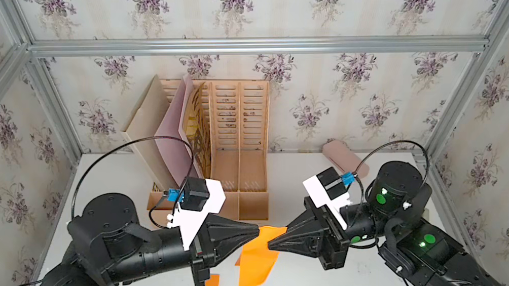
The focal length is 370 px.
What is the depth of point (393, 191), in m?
0.482
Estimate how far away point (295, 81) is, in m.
1.079
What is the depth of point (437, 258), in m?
0.498
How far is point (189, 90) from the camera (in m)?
0.975
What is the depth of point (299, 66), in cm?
105.7
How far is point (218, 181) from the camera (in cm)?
44.8
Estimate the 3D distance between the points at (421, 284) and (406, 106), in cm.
79.6
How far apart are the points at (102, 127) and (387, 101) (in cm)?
90.5
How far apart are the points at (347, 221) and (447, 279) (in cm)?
14.3
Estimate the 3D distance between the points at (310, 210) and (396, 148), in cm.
87.3
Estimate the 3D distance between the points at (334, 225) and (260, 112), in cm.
66.9
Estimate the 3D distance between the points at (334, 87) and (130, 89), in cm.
60.6
